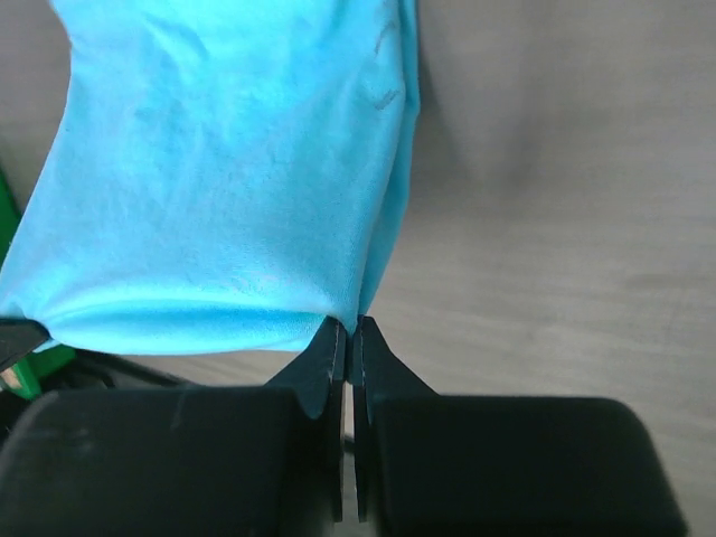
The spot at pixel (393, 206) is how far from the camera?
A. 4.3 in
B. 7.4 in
B
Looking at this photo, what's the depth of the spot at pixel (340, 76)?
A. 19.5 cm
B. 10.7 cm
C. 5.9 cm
A
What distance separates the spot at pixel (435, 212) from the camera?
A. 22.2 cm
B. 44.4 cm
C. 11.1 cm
A
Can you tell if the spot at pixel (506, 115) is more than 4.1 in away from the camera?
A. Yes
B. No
A
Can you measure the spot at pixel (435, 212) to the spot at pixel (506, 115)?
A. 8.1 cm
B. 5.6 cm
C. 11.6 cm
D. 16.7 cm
B
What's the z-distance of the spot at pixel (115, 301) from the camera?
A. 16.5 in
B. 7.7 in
B
